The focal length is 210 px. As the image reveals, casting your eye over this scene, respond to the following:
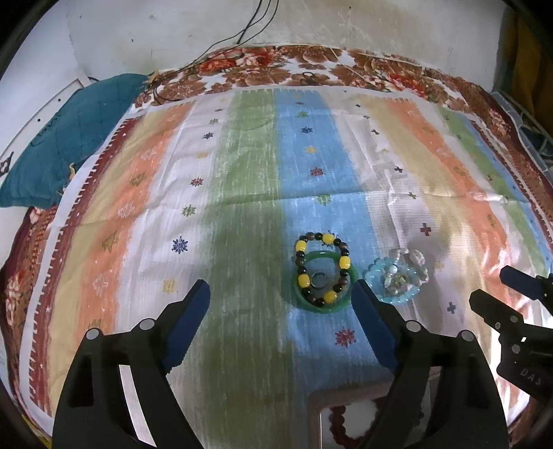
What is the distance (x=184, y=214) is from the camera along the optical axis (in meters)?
0.274

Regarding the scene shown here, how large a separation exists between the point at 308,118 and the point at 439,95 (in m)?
0.600

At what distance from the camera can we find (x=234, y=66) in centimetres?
57.2

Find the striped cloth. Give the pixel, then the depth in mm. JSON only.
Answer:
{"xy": [242, 193], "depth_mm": 291}

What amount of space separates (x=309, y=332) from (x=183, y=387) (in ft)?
0.470

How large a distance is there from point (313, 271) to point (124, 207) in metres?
0.312

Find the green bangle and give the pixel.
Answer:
[327, 309]

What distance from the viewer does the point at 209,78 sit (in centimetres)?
54.3

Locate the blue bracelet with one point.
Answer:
(397, 280)

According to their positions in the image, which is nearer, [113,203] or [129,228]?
[129,228]

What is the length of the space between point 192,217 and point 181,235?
30 mm

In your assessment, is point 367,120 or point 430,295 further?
point 367,120

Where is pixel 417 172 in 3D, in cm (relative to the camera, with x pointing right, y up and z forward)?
(23.6, 9.5, 30.1)

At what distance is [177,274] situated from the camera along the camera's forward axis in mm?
223

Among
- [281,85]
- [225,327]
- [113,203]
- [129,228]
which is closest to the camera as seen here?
[225,327]

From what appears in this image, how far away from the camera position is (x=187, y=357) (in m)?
0.170

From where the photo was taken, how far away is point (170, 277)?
8.70 inches

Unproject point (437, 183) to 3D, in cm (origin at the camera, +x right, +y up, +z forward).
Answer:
(27.1, 7.7, 28.7)

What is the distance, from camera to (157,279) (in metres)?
0.219

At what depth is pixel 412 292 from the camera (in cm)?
20.1
